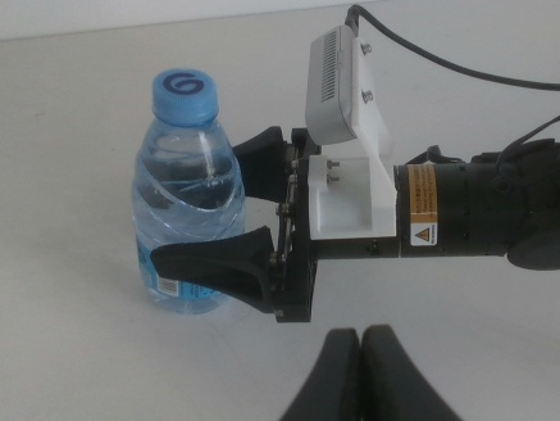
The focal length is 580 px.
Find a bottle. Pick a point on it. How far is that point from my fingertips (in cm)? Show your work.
Where the fingertips would meet: at (372, 362), depth ≈ 11.9 cm
Bottle: at (187, 184), depth ≈ 30.6 cm
Ahead = object depth − fingertip depth = 30.6 − 11.9 = 18.7 cm
Right of the fingertips ≈ -9.2 cm
Down from the fingertips ≈ -4.9 cm
Straight-line distance = √(ahead² + right² + down²) = √(18.7² + (-9.2)² + (-4.9)²) = 21.4 cm
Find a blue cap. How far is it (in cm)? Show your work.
Pixel: (185, 90)
Edges: (153, 97), (217, 97)
Apparent size = 217 − 153 = 64 px
Real size ≈ 2.9 cm
Distance from the camera = focal length × real size ÷ apparent size = 580 × 2.9 ÷ 64 = 26.3 cm
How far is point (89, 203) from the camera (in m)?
0.430
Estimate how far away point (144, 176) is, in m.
0.307
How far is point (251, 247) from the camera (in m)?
0.302
